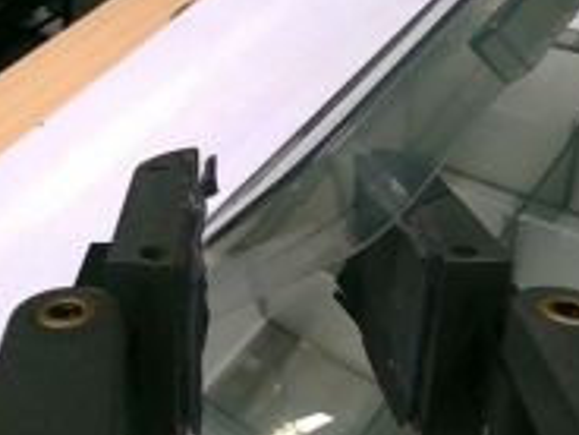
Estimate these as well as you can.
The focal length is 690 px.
i need the depth for point (x=464, y=433)
(in mm) -> 91 mm.
i need the depth for point (x=262, y=133)
(in mm) -> 313 mm.
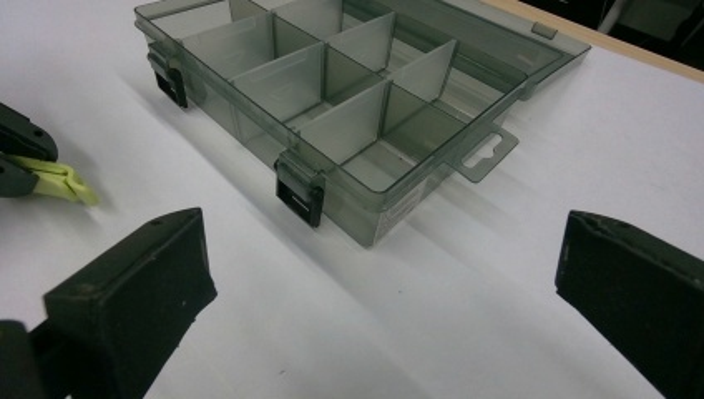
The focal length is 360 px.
i need the depth for point (x=249, y=75)
(in mm) -> 180 mm.
i need the depth for point (x=485, y=285)
(in mm) -> 161 mm.
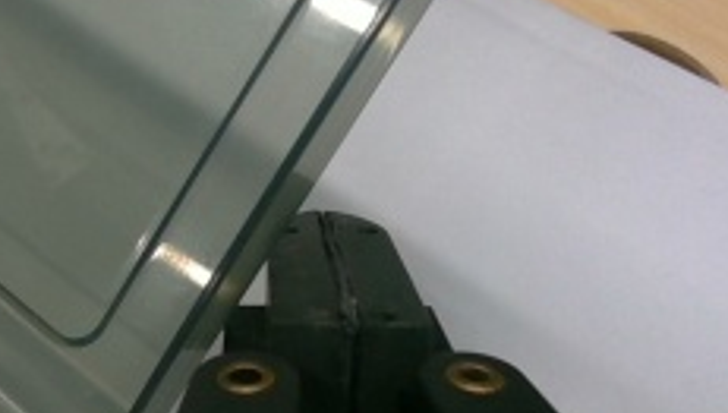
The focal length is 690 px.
i need the depth for point (x=575, y=193)
(in mm) -> 159 mm.
i need the depth for point (x=669, y=395)
(in mm) -> 138 mm.
